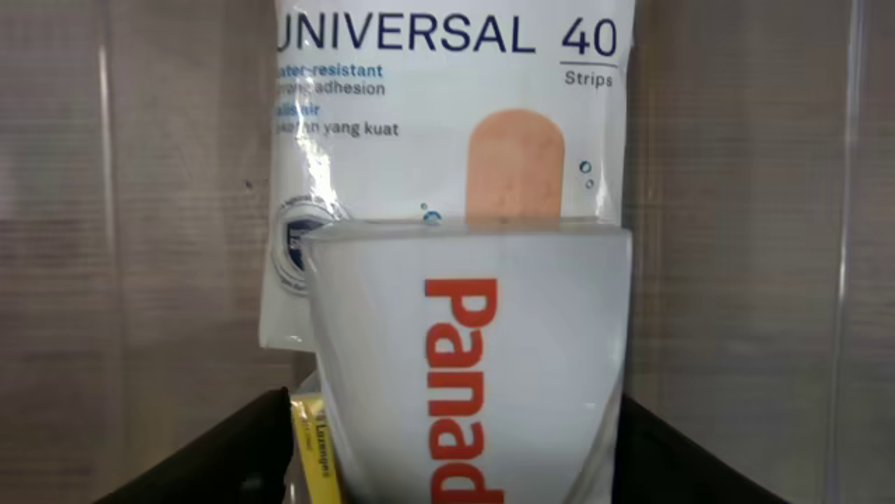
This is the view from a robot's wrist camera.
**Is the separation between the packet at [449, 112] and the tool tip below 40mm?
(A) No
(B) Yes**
(A)

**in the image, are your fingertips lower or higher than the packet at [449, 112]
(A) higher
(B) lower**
(B)

